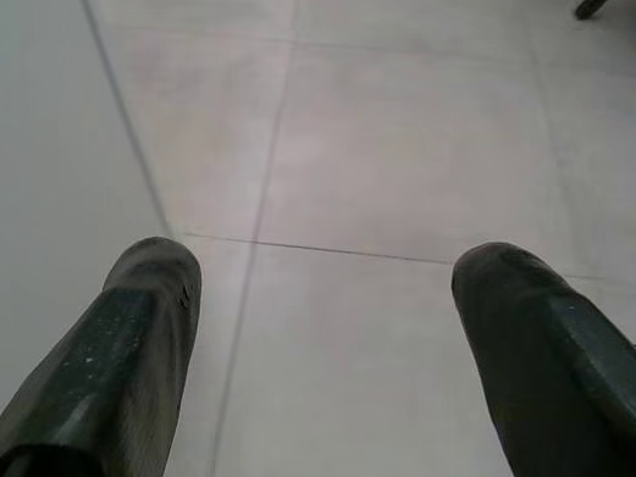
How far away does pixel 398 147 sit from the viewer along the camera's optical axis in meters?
0.957

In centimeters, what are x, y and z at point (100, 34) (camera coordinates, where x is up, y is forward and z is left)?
(18.3, 44.0, 19.5)

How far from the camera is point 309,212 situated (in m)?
0.872

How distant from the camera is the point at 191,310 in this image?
3.66 inches

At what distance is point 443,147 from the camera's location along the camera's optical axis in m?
0.963

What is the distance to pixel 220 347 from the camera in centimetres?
74.4

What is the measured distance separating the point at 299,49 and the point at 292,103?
6.58 inches

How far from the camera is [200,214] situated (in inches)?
33.72

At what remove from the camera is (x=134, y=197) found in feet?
1.838

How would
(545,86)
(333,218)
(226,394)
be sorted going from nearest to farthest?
(226,394)
(333,218)
(545,86)

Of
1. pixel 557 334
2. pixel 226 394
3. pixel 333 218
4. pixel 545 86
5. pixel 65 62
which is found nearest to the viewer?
pixel 557 334

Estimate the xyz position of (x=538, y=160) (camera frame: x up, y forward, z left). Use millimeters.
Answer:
(147, 963, -417)

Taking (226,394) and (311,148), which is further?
(311,148)

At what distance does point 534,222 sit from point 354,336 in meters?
0.387

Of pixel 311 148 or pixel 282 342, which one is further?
pixel 311 148

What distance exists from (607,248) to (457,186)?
274mm

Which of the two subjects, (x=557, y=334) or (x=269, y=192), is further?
(x=269, y=192)

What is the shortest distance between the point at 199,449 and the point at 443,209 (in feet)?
1.825

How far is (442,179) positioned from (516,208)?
138 millimetres

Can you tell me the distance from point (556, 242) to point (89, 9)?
783mm

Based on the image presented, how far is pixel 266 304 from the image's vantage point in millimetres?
786

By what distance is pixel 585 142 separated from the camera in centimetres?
99.6

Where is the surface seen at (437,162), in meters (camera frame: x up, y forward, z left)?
(0.140, 0.942, -0.222)
